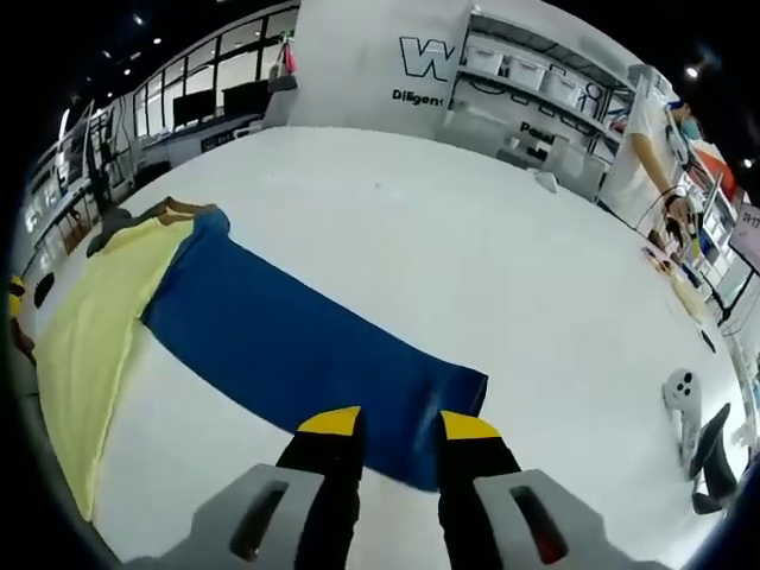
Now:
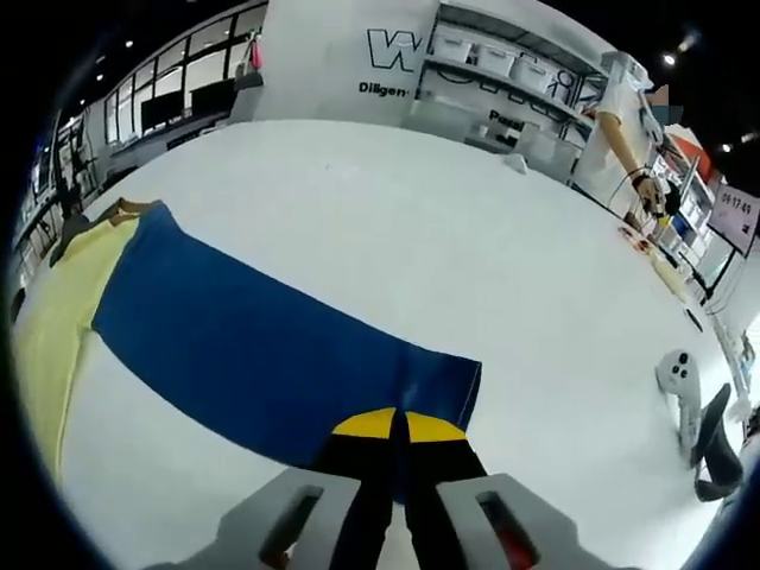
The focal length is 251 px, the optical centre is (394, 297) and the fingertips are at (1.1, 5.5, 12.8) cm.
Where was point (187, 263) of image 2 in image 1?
[238, 270]
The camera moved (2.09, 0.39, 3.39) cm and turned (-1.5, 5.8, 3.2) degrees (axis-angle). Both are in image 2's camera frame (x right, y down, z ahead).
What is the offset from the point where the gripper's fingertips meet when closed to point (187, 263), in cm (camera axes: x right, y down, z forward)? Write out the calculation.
Same point in image 1: (238, 270)
Lens distortion: too large to triangulate
Depth by eye ≈ 15.3 cm
Right of the camera ≈ -17.1 cm
Down from the camera ≈ -2.9 cm
From the fingertips = (right, down, depth) - fingertips = (-17.1, -2.9, 15.3) - (1.1, 5.5, 12.8) = (-18.2, -8.4, 2.5) cm
Between the fingers? no
